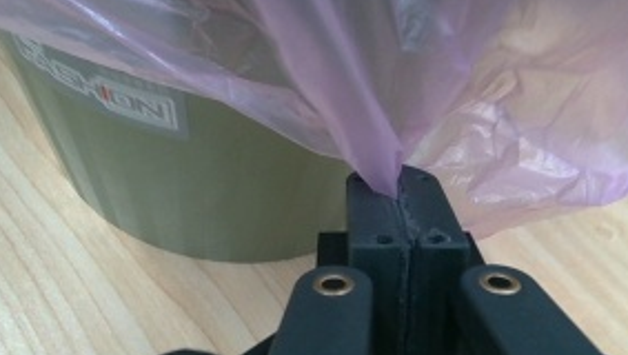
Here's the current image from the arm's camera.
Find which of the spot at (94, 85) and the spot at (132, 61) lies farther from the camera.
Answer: the spot at (94, 85)
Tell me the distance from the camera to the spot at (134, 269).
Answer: 0.179 meters
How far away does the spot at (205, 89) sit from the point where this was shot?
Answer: 0.103 meters
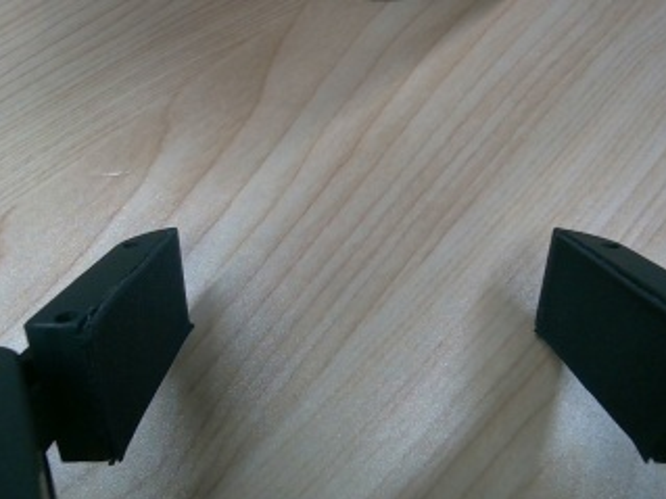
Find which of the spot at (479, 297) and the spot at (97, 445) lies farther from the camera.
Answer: the spot at (479, 297)
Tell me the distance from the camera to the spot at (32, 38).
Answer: 0.142 meters
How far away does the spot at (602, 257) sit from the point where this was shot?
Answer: 0.075 meters
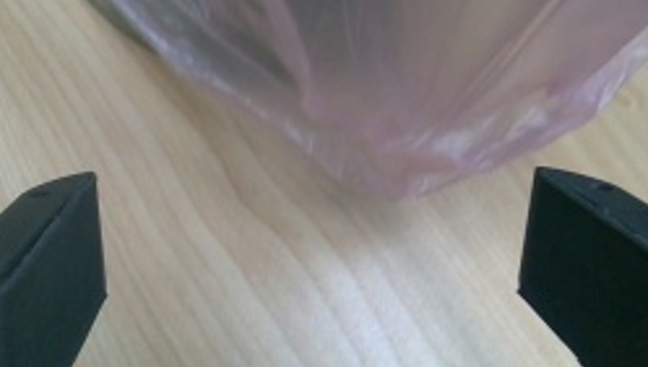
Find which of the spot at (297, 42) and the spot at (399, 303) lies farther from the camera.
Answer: the spot at (399, 303)
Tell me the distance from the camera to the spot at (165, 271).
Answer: 0.180 meters
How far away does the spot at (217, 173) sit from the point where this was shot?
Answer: 0.198 meters
